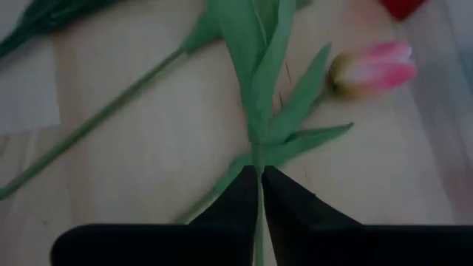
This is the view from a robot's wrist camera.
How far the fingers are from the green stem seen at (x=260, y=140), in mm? 52
